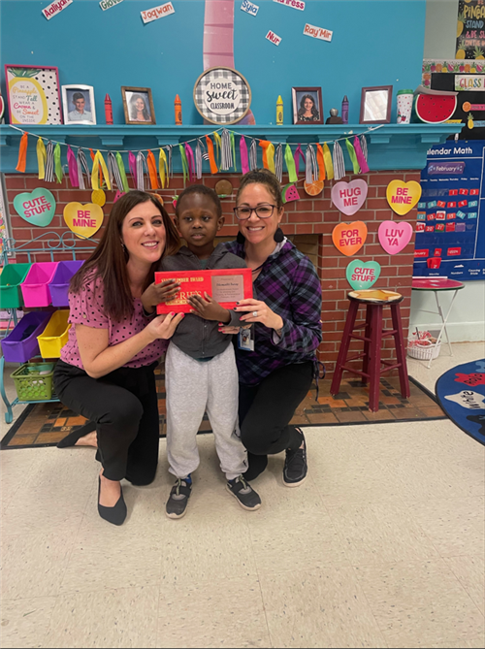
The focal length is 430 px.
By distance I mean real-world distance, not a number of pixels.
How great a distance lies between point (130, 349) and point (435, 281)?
2.58 metres

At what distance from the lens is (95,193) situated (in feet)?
8.75

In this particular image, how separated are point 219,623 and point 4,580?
0.76m

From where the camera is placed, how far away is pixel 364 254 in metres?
2.97

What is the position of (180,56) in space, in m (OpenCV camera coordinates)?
(-0.37, -1.60, 2.57)

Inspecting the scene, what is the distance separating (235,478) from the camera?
6.07ft

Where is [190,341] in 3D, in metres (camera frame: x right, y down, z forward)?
(-0.19, 0.07, 1.61)

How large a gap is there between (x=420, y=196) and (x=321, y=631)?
9.52 feet

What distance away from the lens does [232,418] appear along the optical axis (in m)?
1.75

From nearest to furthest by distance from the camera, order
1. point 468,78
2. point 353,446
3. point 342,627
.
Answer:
point 342,627, point 353,446, point 468,78

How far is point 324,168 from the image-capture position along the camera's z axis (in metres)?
2.67

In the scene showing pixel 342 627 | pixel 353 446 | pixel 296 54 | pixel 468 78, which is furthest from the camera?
pixel 468 78

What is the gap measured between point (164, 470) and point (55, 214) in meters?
1.71

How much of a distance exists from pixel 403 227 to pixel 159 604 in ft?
8.57

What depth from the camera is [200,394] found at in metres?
1.67

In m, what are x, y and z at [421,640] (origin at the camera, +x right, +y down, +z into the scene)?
(0.52, 0.91, 1.24)

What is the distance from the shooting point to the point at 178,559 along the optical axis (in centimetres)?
154

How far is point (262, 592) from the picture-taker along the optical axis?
4.59ft

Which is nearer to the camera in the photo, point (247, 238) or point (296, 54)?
point (247, 238)

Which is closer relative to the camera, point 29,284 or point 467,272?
point 29,284

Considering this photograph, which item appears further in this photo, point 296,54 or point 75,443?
point 296,54

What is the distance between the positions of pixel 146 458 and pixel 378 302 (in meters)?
1.54

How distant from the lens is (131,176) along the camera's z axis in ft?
8.82
